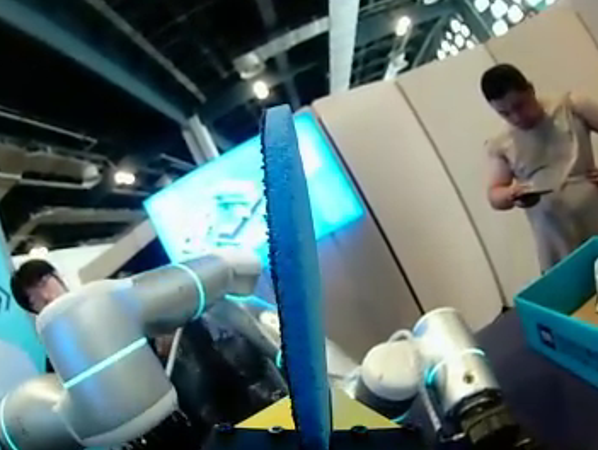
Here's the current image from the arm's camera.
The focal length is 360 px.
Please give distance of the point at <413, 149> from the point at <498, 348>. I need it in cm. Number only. 159.5
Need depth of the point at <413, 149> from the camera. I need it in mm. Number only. 2132
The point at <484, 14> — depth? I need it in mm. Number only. 4144
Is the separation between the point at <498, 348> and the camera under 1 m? yep
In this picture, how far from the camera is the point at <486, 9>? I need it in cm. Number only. 407.2
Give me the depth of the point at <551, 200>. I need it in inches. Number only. 41.3
